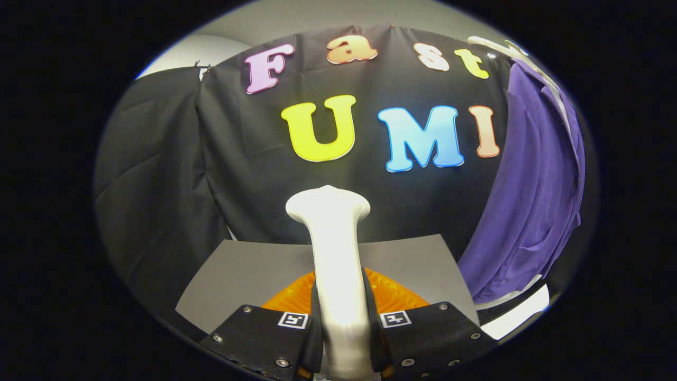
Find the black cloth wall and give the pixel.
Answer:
[158, 174]

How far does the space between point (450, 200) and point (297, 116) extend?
810 mm

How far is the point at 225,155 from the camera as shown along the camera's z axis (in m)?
0.651

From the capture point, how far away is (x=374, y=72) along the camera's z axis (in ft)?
1.814

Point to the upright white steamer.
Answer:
(333, 253)

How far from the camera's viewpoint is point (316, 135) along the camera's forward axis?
0.683 metres

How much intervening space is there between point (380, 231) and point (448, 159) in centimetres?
50.0

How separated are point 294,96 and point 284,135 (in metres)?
0.208

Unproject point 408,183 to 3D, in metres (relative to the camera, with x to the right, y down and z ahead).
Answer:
(0.280, -0.067, 0.706)

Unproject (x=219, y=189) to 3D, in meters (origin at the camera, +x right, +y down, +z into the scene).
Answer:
(-0.616, -0.044, 0.703)

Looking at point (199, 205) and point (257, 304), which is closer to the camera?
point (257, 304)

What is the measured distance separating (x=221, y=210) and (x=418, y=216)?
98.0cm

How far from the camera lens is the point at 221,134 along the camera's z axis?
0.612 meters

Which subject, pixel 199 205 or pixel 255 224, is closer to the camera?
pixel 199 205

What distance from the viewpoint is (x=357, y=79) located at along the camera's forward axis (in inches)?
22.73

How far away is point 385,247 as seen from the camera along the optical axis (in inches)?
12.37

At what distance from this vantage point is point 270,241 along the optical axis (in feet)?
2.810

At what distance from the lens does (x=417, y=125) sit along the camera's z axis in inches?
24.21

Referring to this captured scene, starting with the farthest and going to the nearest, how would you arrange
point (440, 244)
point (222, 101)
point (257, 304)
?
point (222, 101), point (440, 244), point (257, 304)
